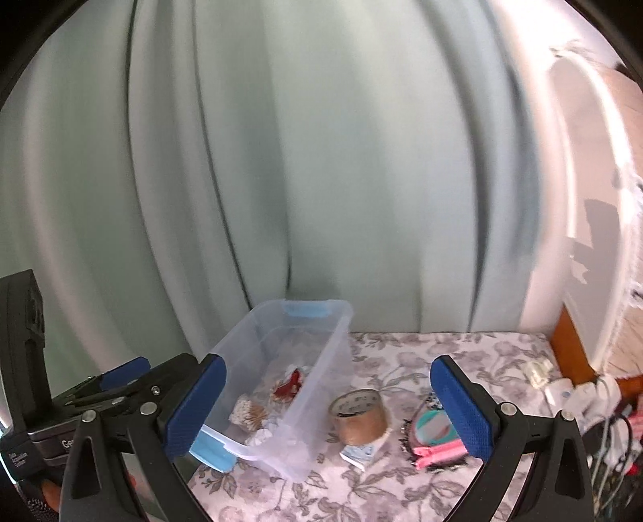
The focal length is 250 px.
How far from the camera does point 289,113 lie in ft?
1.09

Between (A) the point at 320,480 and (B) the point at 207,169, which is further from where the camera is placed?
(B) the point at 207,169

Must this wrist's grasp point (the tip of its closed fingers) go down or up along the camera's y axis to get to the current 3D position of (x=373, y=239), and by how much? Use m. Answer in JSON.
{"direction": "up", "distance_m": 0.111}

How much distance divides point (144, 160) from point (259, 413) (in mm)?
485

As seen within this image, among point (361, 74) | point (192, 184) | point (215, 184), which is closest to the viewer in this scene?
point (361, 74)

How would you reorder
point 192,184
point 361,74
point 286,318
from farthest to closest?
point 286,318
point 192,184
point 361,74

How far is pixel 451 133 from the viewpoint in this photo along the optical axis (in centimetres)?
27.7

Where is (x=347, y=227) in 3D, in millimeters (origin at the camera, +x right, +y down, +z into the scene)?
(39, -93, 418)

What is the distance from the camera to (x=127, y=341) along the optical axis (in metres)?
0.32

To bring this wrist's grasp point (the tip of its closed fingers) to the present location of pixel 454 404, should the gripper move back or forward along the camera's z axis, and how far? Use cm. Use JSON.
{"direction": "back", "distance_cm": 5.1}

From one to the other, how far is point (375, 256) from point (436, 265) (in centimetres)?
11.2

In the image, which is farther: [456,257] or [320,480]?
[456,257]

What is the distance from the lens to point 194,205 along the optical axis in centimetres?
38.9

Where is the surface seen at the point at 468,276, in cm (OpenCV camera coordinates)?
(25.5, -0.9, 38.8)

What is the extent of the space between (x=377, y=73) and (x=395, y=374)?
532 mm

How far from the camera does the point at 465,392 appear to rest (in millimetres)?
73

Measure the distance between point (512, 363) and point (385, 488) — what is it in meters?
0.33

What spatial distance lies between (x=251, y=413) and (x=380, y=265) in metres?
0.35

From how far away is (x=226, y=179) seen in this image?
410mm

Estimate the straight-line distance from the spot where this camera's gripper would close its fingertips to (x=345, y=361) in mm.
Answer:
304

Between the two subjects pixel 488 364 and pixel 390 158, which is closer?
pixel 390 158

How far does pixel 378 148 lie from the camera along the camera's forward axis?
338 mm

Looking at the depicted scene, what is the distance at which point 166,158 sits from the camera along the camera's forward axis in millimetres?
325

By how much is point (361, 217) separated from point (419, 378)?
12.34 inches

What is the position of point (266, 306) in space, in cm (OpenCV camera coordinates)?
(-11.9, 5.0, 49.2)

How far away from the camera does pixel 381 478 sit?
0.27 m

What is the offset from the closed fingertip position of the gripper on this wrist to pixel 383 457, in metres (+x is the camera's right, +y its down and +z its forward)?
(0.087, 0.228, 0.168)
